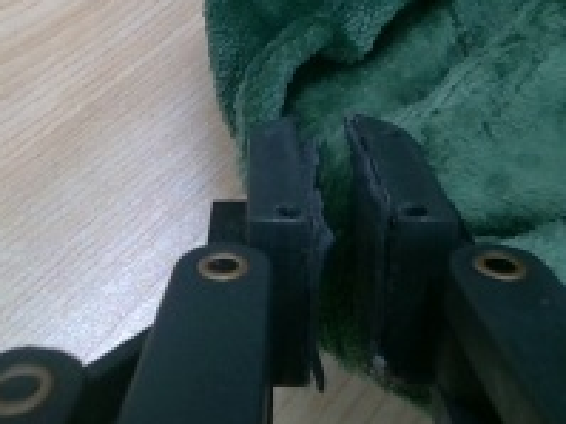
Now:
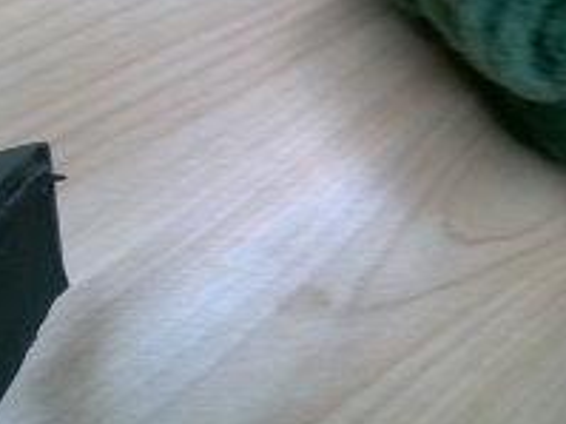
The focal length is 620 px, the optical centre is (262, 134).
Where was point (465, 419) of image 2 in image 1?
out of view
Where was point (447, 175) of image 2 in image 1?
out of view
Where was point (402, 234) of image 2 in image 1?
out of view
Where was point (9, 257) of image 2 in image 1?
on the gripper
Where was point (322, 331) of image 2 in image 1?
out of view
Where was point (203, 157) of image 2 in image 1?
out of view
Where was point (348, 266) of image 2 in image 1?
out of view
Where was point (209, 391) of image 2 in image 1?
out of view
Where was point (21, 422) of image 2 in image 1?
out of view
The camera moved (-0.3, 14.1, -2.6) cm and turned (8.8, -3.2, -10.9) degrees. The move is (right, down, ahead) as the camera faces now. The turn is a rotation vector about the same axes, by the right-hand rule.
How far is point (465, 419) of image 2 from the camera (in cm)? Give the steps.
Match in image 1: out of view, so can't triangulate
Depth ≈ 11.8 cm
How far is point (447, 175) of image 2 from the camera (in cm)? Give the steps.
Match in image 1: out of view, so can't triangulate
Depth ≈ 14.5 cm
